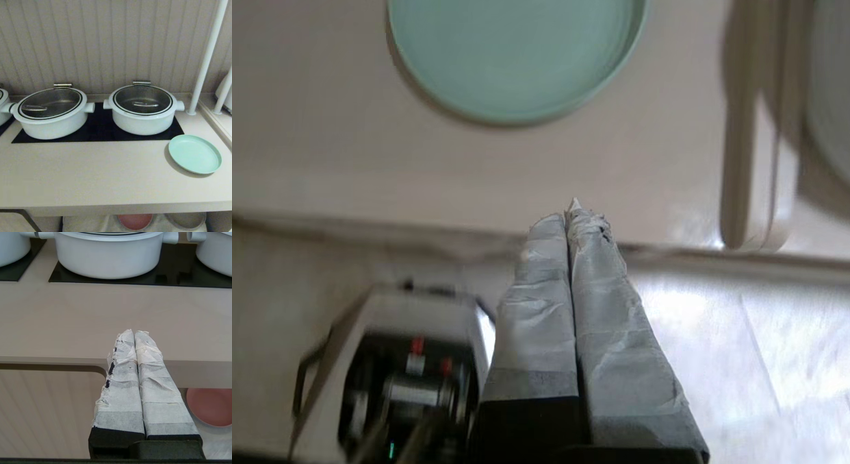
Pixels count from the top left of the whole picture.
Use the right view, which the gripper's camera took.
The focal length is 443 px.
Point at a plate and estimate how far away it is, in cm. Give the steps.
Location: (515, 54)
Opposite edges: (396, 63), (624, 63)
Size in pixels = 624 − 396 = 228 px
True size ≈ 18.5 cm
Depth = focal length × true size ÷ size in pixels = 443 × 18.5 ÷ 228 = 35.9 cm
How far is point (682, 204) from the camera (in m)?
0.34
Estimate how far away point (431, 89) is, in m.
0.35
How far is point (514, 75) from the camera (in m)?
0.35
